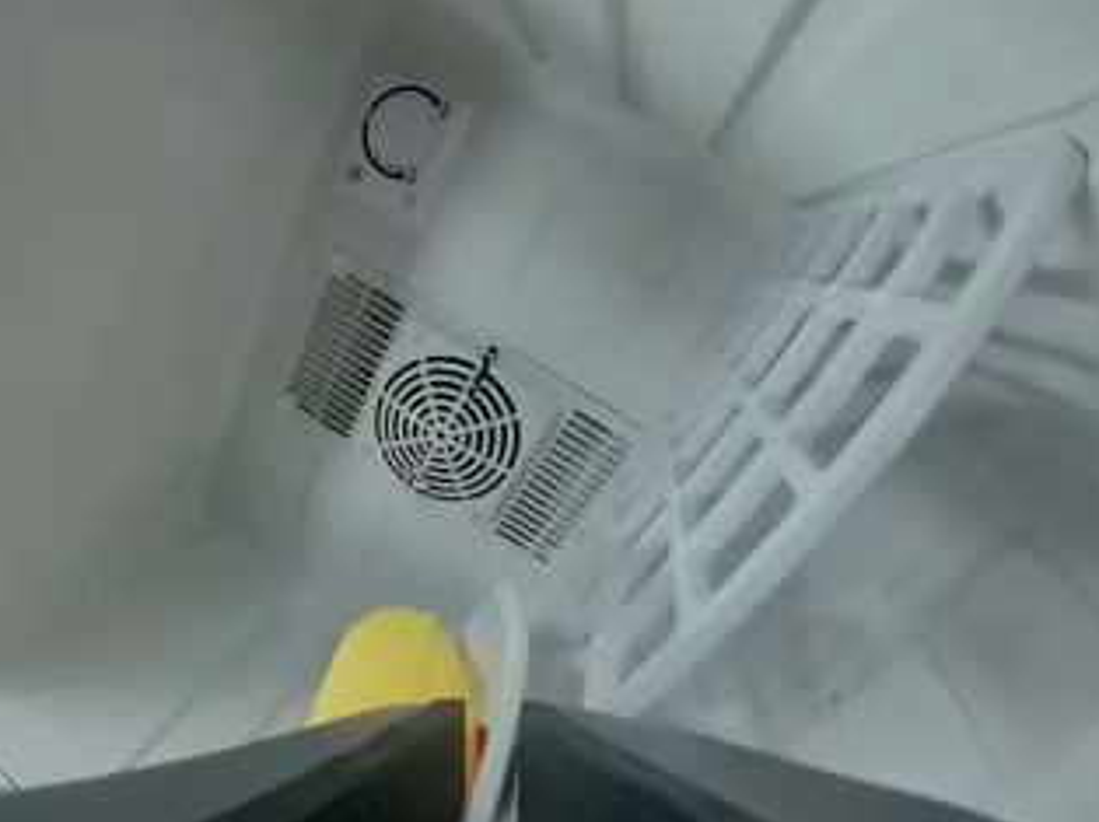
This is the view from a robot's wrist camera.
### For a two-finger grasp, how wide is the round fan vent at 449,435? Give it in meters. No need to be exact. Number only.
0.08

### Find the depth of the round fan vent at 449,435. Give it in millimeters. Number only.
279

